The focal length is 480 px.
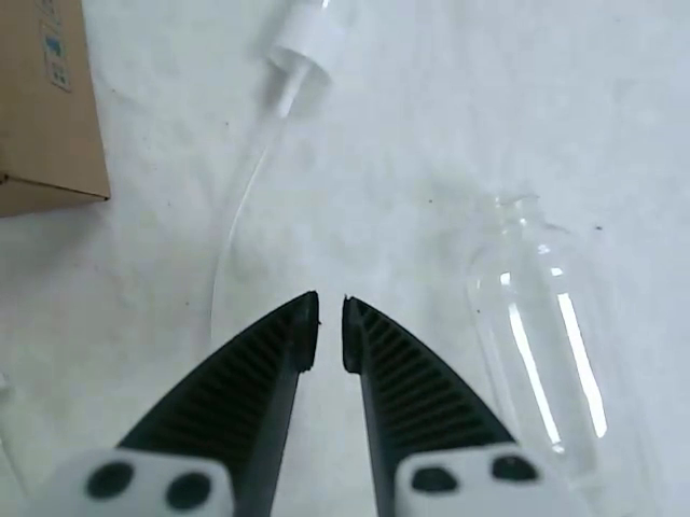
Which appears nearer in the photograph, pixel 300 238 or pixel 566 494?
pixel 566 494

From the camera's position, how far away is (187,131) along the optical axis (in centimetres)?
19.6

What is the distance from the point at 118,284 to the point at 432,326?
0.407ft

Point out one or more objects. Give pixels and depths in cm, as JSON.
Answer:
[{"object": "uncapped bottle", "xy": [543, 345], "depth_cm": 19.0}]

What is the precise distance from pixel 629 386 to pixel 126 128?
0.221 m

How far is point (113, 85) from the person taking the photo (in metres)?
0.195

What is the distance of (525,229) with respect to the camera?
0.193 m

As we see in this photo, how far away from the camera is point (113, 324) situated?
0.189 metres

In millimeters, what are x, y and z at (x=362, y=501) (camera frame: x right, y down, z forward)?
(3, 93, 188)

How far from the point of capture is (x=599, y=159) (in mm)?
194

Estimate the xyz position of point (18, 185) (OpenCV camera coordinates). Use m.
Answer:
(-0.097, -0.021, 0.141)

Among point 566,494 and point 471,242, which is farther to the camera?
point 471,242

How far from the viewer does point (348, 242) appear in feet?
0.634

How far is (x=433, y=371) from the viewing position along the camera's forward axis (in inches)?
4.22

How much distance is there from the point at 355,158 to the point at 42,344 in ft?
0.465

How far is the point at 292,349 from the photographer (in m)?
0.119

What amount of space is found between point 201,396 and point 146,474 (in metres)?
0.024
